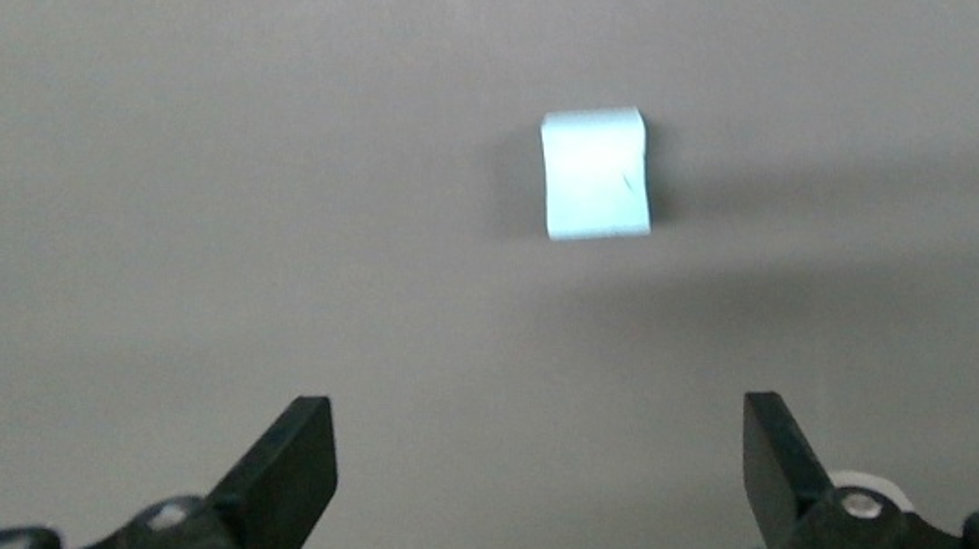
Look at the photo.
Query: How far away from the viewer does the light blue block at pixel column 593, row 149 sit, in millimeters? Reply in plain English.
Result: Maybe 387 millimetres.
Query: Tell me how wide the light blue block at pixel column 593, row 149 is. Answer in millimeters. Reply in plain English.
Result: About 55 millimetres.
